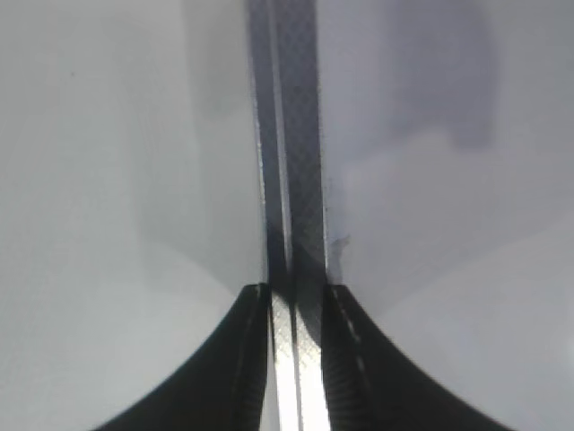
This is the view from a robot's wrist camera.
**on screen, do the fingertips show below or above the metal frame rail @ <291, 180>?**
Below.

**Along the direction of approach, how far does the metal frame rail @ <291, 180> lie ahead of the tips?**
0.016 m.

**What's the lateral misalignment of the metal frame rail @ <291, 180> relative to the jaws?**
Left by 0.001 m.

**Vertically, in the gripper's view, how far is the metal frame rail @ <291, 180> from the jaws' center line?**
Up by 0.034 m.

